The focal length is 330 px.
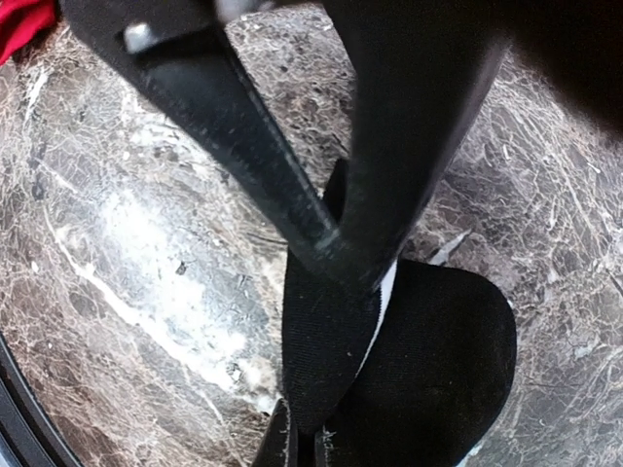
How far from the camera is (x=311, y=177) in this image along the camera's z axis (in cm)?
9.9

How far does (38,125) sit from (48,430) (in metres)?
0.14

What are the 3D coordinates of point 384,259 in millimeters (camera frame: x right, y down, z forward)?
(16, 5, 63)

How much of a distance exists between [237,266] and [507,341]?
0.09 m

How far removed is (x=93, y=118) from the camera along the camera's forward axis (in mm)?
102

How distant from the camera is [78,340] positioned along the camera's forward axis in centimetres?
10.3

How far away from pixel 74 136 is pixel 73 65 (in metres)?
0.03

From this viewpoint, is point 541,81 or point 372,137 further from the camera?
point 541,81

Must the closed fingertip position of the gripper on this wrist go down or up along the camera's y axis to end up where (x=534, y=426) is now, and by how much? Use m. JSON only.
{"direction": "down", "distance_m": 0.025}

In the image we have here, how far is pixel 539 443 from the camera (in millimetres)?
95

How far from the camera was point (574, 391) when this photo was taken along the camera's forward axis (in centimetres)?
9.4

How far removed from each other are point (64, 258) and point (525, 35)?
198mm

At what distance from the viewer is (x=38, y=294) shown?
10.4 cm

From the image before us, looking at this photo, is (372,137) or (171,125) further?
(171,125)

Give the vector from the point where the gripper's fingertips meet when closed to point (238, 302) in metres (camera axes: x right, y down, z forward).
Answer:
(-0.020, -0.031, 0.006)

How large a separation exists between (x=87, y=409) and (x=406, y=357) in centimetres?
12.4

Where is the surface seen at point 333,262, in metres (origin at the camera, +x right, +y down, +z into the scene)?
(0.006, 0.006, 0.069)

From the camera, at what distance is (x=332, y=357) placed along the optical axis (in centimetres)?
7.6

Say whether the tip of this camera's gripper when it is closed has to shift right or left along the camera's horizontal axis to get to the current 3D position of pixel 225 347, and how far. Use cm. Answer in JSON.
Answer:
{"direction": "left", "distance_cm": 2.5}

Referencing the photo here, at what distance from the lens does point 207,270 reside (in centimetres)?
10.0

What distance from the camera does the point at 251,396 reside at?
0.10 metres

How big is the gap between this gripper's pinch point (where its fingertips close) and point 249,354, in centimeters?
2.3

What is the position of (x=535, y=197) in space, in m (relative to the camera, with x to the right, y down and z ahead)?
(0.081, -0.012, 0.096)

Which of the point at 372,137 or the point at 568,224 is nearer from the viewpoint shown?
the point at 372,137

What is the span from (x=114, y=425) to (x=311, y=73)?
0.15 meters
